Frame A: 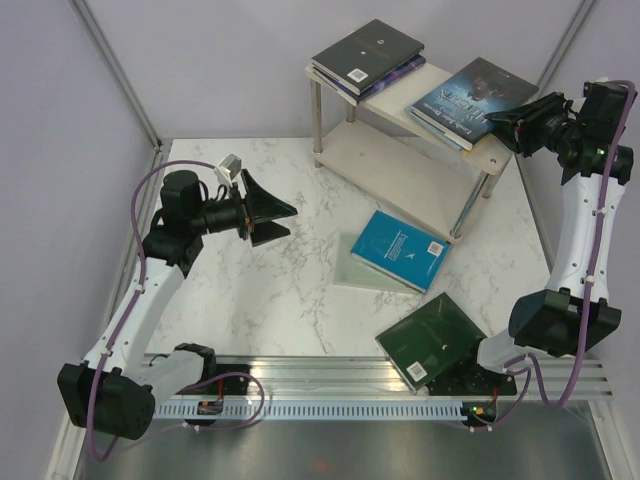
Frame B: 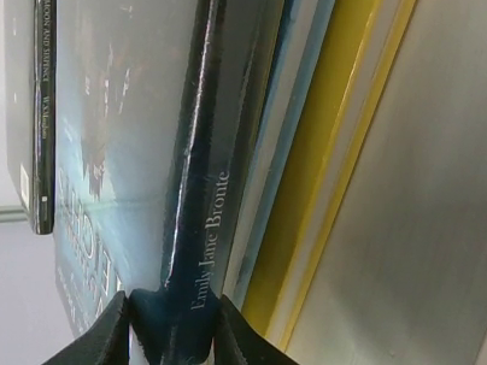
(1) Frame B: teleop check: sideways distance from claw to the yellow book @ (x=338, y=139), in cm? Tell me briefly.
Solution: For the yellow book @ (x=338, y=139): 4.3cm right.
